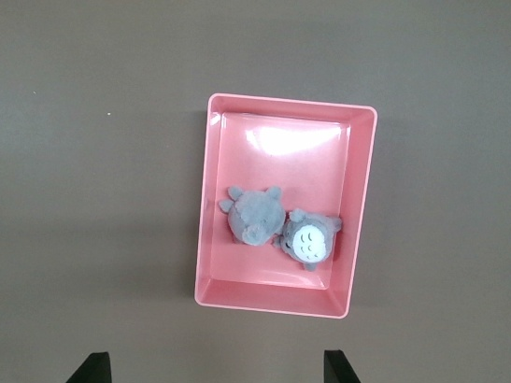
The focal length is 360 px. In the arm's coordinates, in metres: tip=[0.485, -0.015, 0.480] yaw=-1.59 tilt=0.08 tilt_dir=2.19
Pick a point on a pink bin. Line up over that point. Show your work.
Pink bin: pixel (206, 200)
Where the gripper would land: (248, 221)
Error right in the image ≈ -0.065 m
Error up in the image ≈ 0.033 m
Image right, in the arm's axes = (cos(yaw), sin(yaw)) = (cos(-1.59), sin(-1.59)) = (-0.019, -1.000)
Image up, in the arm's axes = (-sin(yaw), cos(yaw)) = (1.000, -0.019)
Move = error right * image right + error up * image up = -0.065 * (-0.019, -1.000) + 0.033 * (1.000, -0.019) = (0.034, 0.064) m
Goal = tip + move = (0.485, -0.015) + (0.034, 0.064) = (0.519, 0.049) m
Distance to move = sqrt(0.034^2 + 0.064^2) = 0.072 m
Lined up already (within 0.02 m)? 0.072 >= 0.02, so no
